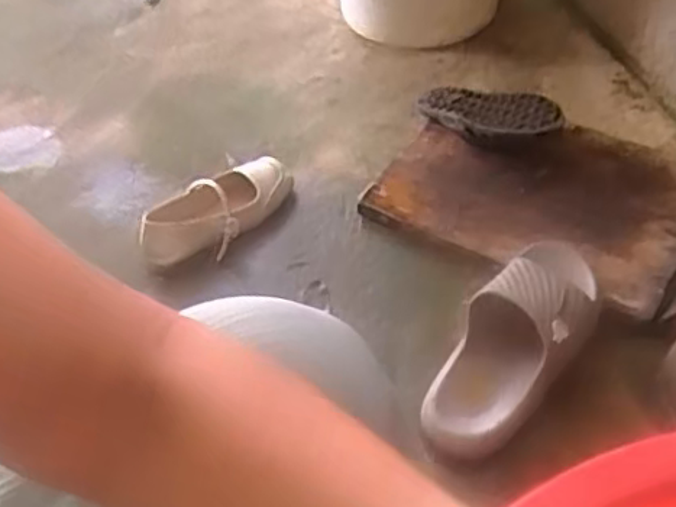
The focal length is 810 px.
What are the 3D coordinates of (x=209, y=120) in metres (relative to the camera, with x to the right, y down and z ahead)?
(-0.174, -0.179, 1.106)

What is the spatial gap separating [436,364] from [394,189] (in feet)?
0.754

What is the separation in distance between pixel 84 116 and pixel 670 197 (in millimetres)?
794

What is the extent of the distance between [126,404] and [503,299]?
0.592m

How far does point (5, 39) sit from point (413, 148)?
0.705m

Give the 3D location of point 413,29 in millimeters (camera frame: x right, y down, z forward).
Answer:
(106, -316, 1148)

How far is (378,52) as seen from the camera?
3.757ft

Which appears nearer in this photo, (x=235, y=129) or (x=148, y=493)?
(x=148, y=493)

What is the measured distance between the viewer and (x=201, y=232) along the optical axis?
37.23 inches

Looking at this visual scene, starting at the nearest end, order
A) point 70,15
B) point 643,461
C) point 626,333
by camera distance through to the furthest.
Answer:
point 643,461, point 626,333, point 70,15

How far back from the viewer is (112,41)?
1.205 m

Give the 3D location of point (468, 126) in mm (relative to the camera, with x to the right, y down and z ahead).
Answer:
(160, -155, 996)

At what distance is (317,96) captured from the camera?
1101 millimetres

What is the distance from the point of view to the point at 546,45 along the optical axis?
1.133 meters

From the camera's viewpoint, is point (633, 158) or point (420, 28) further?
point (420, 28)

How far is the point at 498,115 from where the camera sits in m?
0.980

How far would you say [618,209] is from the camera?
3.057ft

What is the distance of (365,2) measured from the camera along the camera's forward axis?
1.087 m

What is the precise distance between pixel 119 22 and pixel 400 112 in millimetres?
499

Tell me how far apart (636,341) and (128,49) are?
2.641 feet

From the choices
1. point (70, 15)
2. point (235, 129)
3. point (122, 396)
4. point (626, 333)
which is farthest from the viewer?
point (70, 15)

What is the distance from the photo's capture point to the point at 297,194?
1.019 m

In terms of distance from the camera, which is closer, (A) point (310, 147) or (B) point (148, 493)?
(B) point (148, 493)
